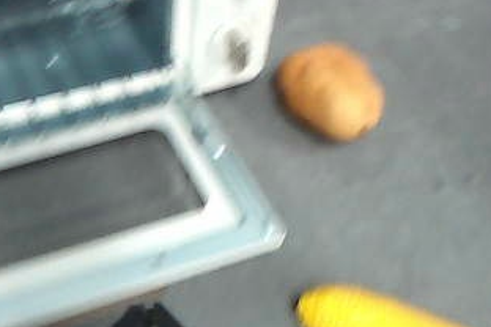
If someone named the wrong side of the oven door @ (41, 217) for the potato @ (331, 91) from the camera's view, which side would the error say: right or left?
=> left
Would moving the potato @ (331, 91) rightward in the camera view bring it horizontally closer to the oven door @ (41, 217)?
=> no
